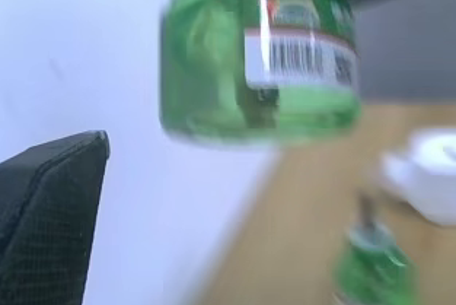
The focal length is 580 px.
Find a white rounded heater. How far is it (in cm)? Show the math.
Position in the image: (443, 175)
Edge pixels: (440, 127), (440, 225)
Size in pixels = 225 - 127 = 98 px
Physical size ≈ 6.7 cm
Distance from the camera = focal length * physical size / size in pixels = 580 * 6.7 / 98 = 39.7 cm
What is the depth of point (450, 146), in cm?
38.8
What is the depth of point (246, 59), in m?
0.111
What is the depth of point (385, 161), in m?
0.469
